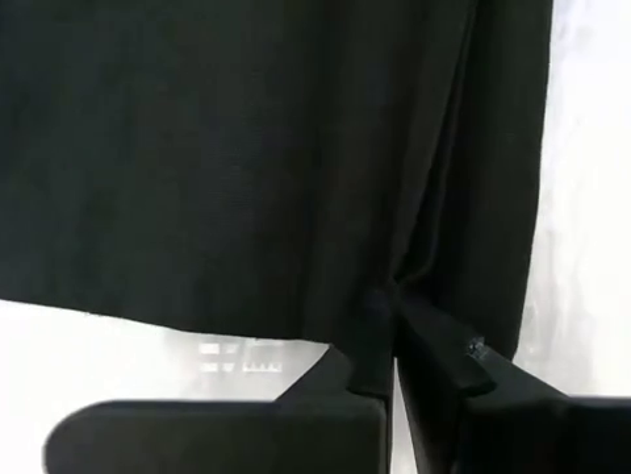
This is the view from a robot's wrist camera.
Input: Tell me the distance between the camera and the surface at (297, 103). Use a full sentence.
Output: The range from the camera to the surface at (297, 103) is 11.9 centimetres.
Input: What's the camera's distance to the surface at (434, 250)? Use a full sentence.
Output: The scene depth at the surface at (434, 250) is 11.2 centimetres.
Input: Find the depth of the surface at (109, 208). Use a full sentence.
Output: The depth of the surface at (109, 208) is 12.2 centimetres.
Input: From where this photo was taken, how far away is the surface at (483, 202)? Use a full sentence.
Output: The camera sees the surface at (483, 202) at a depth of 11.0 centimetres.
